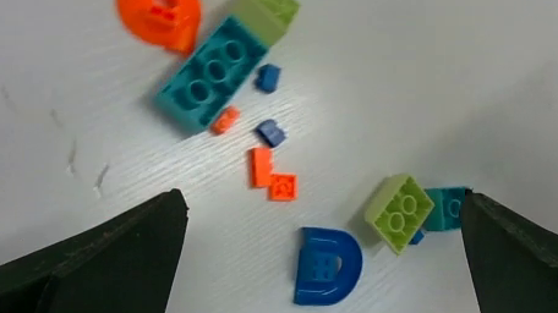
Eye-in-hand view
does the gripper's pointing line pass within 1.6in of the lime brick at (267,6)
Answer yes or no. No.
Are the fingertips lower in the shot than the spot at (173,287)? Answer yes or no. No.
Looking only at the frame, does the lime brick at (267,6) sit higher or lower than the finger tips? Higher.
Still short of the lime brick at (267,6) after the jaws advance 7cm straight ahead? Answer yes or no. Yes.
